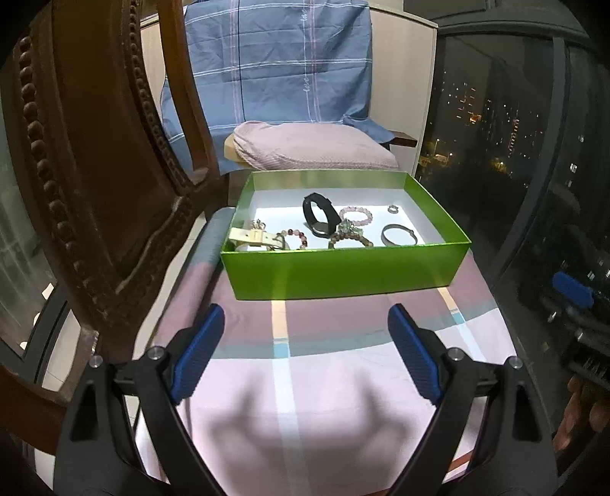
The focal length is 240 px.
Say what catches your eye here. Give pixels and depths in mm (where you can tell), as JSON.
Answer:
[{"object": "pink bead bracelet", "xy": [356, 216]}, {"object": "draped blue cloth", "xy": [274, 69], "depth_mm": 800}, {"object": "green box", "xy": [343, 269], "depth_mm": 230}, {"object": "brown beaded bracelet", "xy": [350, 241]}, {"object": "cream strap", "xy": [253, 239], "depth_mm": 242}, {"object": "black band", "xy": [319, 218]}]

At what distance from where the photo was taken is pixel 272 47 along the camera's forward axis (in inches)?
29.00

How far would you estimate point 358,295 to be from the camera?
0.850 feet

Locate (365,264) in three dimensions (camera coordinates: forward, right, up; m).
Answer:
(0.227, 0.061, -0.022)

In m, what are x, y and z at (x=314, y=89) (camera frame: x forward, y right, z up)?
(0.877, 0.042, 0.674)

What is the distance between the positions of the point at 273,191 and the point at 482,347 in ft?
1.26

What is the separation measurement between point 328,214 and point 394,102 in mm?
992

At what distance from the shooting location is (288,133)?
0.54 m

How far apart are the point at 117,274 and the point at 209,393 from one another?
130mm

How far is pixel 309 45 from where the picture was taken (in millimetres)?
748

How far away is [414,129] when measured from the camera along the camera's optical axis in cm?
104.0

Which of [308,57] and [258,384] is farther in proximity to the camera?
[308,57]

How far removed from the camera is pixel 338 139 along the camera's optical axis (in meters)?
0.52

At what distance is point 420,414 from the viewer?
0.485ft

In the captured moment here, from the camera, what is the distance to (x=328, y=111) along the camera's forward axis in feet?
3.05

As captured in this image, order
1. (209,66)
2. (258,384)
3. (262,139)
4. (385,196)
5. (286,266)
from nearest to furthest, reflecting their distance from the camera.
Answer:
(258,384), (286,266), (385,196), (262,139), (209,66)

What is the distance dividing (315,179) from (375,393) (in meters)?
0.32
